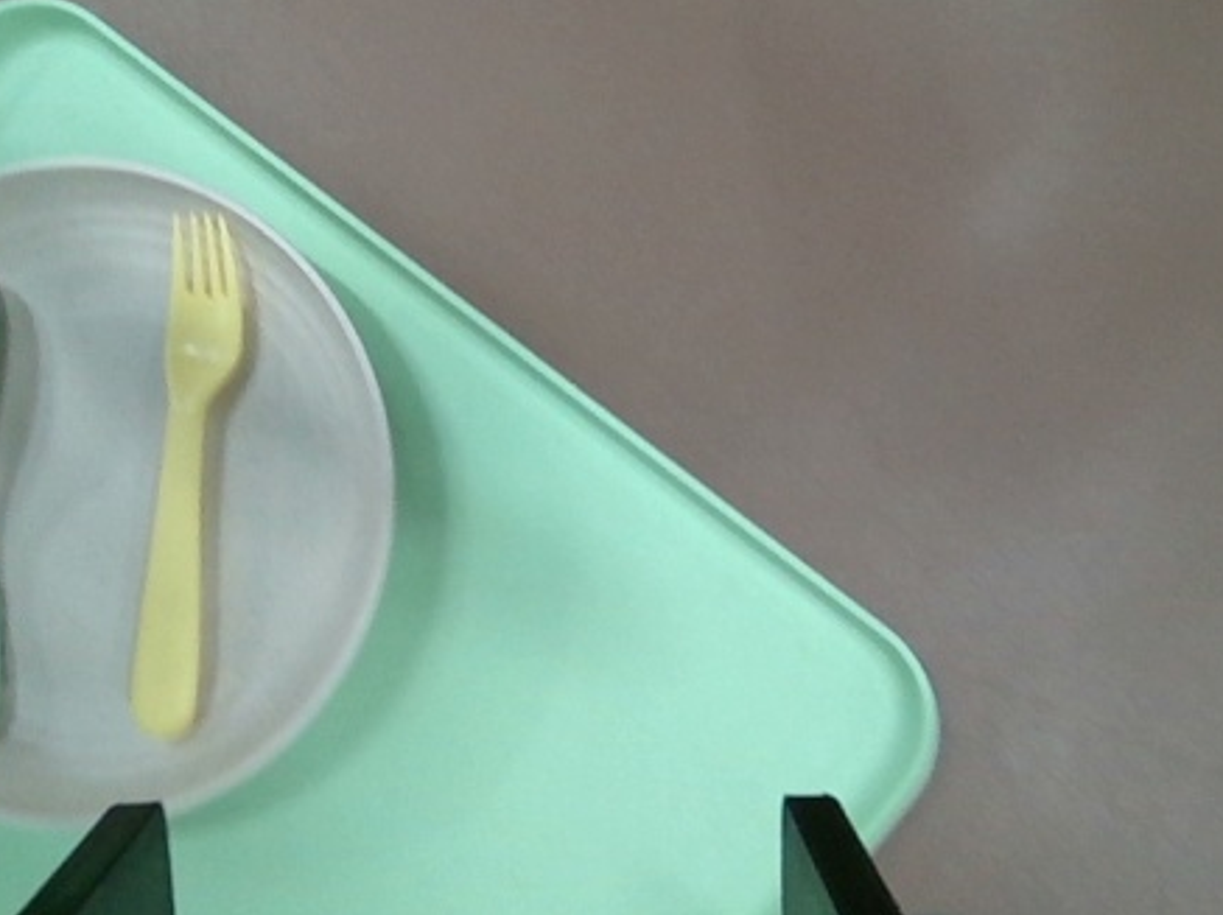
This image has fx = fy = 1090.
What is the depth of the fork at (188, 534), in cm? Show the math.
Physical size ~ 16.0 cm
Edges: (170, 740), (218, 216)
Size in pixels = sqrt((218 - 170)**2 + (740 - 216)**2) = 526 px
Depth = focal length * physical size / size in pixels = 1090 * 16.0 / 526 = 33.2 cm
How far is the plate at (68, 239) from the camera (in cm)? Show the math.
Physical size ~ 19.5 cm
Edges: (74, 163), (74, 818)
Size in pixels = 818 - 163 = 655 px
Depth = focal length * physical size / size in pixels = 1090 * 19.5 / 655 = 32.5 cm
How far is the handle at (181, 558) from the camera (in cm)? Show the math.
Physical size ~ 9.9 cm
Edges: (159, 733), (200, 411)
Size in pixels = sqrt((200 - 159)**2 + (733 - 411)**2) = 325 px
Depth = focal length * physical size / size in pixels = 1090 * 9.9 / 325 = 33.2 cm
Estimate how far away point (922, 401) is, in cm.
32.7
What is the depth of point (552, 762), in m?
0.33
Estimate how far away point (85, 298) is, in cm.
33.6
